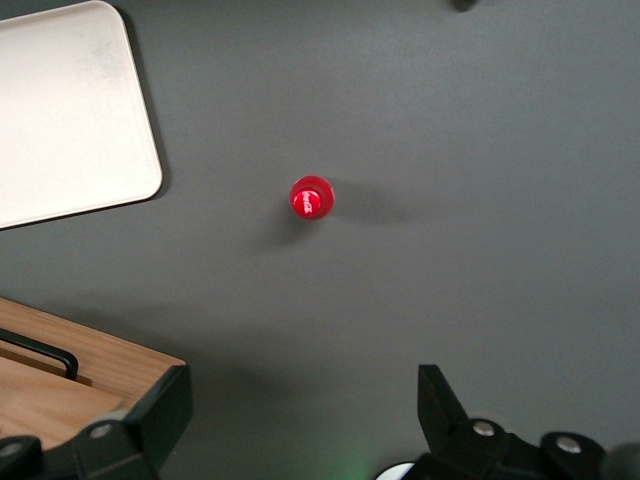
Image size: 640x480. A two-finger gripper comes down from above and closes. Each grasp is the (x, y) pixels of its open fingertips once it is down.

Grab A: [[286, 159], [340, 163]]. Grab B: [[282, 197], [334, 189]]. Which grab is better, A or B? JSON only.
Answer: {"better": "B", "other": "misses"}

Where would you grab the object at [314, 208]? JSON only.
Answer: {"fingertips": [[294, 180], [330, 223]]}

